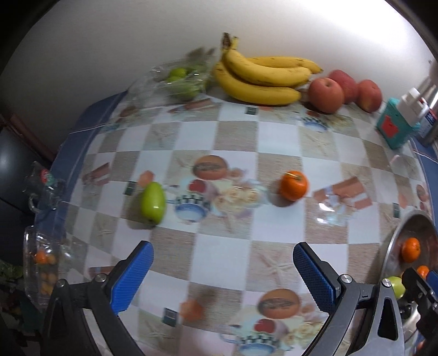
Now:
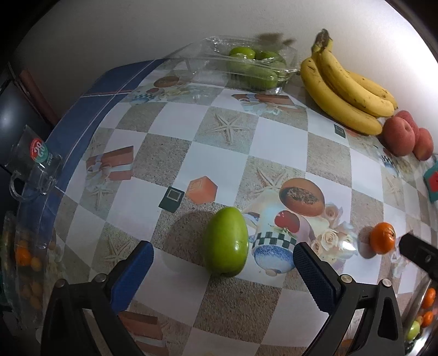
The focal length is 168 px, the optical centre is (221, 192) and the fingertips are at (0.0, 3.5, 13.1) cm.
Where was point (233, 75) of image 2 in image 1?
[169, 95]
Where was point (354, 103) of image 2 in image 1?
[260, 83]
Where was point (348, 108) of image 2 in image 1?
[254, 89]
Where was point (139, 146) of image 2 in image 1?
[112, 161]
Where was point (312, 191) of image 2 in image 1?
[217, 162]
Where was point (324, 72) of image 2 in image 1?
[231, 68]
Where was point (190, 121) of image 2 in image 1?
[139, 138]
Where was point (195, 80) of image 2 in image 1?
[145, 106]
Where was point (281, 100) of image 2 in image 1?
[203, 103]
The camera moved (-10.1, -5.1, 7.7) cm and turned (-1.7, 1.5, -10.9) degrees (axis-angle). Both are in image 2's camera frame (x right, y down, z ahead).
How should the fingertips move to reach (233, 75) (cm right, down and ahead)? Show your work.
In image 1: (169, 95)
Lens distortion: too large to triangulate
Depth by eye ~ 22.9 cm
Right of the camera ~ 2.0 cm
Down from the camera ~ -19.3 cm
From the fingertips = (right, down, depth) - fingertips = (2.0, -19.3, 22.9) - (0.0, 3.5, 13.1) = (2.0, -22.8, 9.8) cm
If I closed now, would that point be between the fingertips? no
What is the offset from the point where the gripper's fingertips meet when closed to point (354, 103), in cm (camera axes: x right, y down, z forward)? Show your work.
In image 1: (260, 83)
Lens distortion: too large to triangulate
Depth by eye ~ 16.8 cm
Right of the camera ~ 20.0 cm
Down from the camera ~ -13.4 cm
From the fingertips = (right, down, depth) - fingertips = (20.0, -13.4, 16.8) - (0.0, 3.5, 13.1) = (20.0, -16.9, 3.7) cm
If I closed now, would that point be between the fingertips? no
